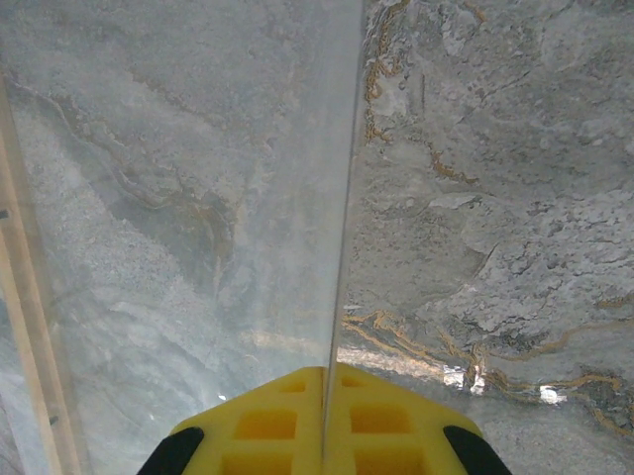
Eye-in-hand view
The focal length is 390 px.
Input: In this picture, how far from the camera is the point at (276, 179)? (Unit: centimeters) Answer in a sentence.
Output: The point at (276, 179) has a depth from the camera of 15.5 centimeters.
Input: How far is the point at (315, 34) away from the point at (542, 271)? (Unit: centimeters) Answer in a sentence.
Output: The direct distance between the point at (315, 34) and the point at (542, 271) works out to 11.1 centimeters.
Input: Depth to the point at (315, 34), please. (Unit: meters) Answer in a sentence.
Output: The point at (315, 34) sits 0.134 meters from the camera.
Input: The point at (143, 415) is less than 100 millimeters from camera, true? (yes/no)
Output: no
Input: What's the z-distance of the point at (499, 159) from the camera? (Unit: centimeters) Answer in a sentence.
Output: The point at (499, 159) lies at roughly 12.2 centimeters from the camera.
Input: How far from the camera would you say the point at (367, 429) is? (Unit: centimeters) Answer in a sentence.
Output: The camera sees the point at (367, 429) at a depth of 7.2 centimeters.
